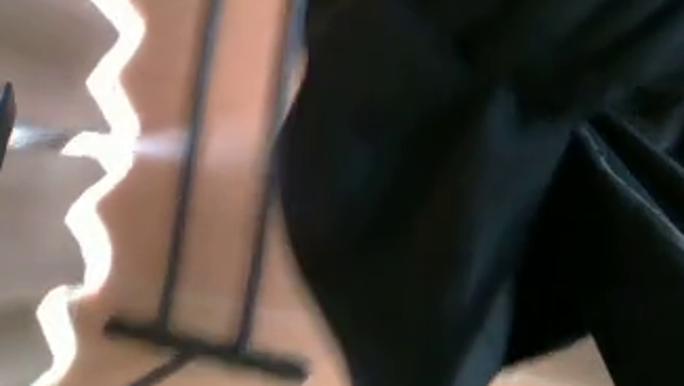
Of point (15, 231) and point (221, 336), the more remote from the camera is point (221, 336).
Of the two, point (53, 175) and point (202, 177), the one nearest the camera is point (53, 175).
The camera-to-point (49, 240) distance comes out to 1.146 m.
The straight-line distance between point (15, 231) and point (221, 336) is 0.446 m.
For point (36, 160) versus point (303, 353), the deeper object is point (303, 353).
